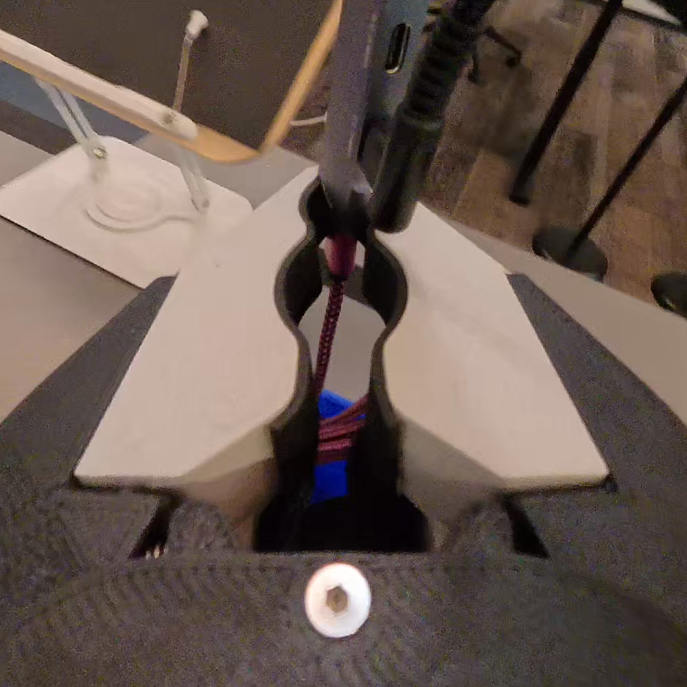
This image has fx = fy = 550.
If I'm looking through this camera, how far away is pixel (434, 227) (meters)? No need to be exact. 0.11 meters.
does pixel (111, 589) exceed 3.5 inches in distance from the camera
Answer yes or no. No.
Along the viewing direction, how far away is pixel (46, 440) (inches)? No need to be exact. 3 inches.
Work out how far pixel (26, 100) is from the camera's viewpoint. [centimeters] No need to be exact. 64 centimeters.
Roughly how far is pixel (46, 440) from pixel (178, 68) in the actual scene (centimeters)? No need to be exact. 41 centimeters.
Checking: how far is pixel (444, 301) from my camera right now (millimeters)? 90 millimeters.
